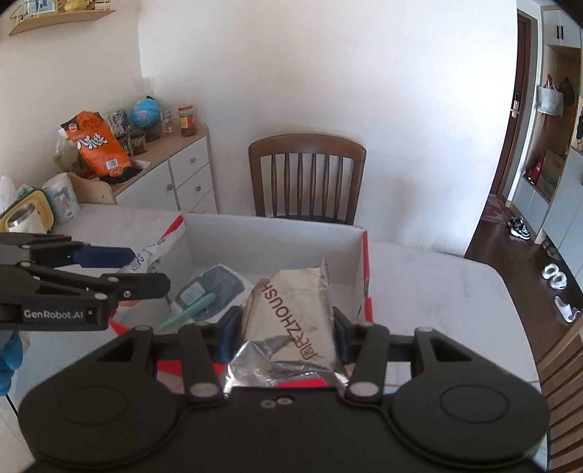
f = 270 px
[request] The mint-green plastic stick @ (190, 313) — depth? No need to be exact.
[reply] Looking through the camera, the mint-green plastic stick @ (190, 313) is about 324 mm away.
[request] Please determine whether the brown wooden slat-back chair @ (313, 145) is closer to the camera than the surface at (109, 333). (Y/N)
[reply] N
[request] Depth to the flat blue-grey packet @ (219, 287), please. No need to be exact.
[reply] The distance from the camera to the flat blue-grey packet @ (219, 287) is 357 mm.
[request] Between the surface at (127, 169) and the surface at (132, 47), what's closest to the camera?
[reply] Between the surface at (127, 169) and the surface at (132, 47), the one that comes first in depth is the surface at (127, 169).
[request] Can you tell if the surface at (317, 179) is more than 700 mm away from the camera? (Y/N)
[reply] Y
